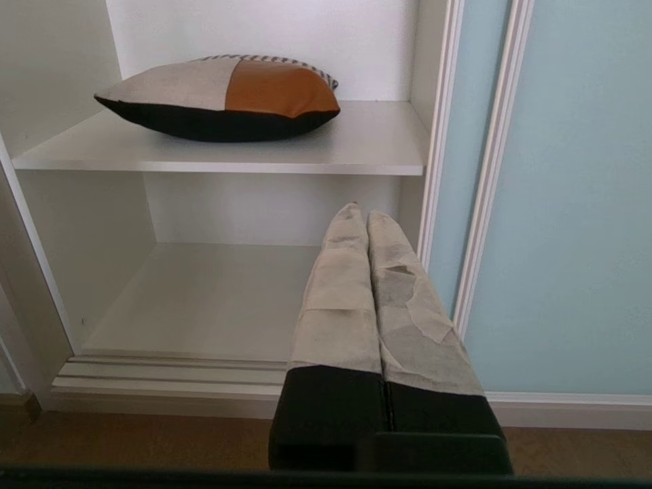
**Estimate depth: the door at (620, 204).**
27.1in

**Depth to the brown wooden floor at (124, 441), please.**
34.3in

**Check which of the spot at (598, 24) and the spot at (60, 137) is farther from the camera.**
The spot at (60, 137)

